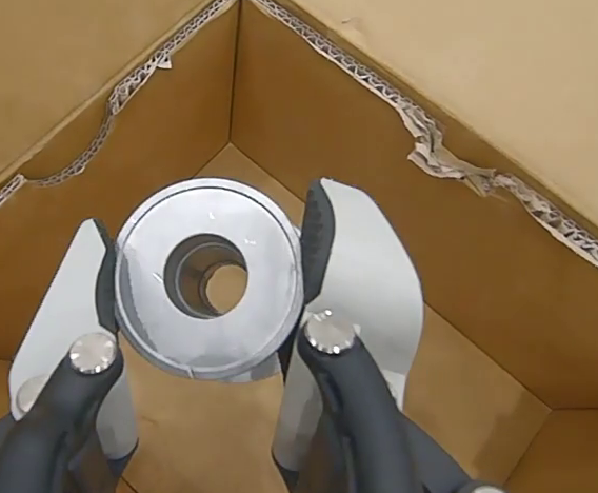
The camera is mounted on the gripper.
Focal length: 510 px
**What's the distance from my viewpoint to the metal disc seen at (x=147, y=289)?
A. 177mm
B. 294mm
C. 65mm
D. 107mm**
D

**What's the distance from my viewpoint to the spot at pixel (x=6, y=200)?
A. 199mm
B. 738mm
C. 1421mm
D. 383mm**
A

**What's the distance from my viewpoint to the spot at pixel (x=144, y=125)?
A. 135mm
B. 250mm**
B

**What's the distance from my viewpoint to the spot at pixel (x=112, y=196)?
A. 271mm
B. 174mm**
A

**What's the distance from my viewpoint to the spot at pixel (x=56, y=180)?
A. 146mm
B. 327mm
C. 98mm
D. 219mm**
D

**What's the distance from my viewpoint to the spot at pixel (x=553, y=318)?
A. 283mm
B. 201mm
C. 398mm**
A

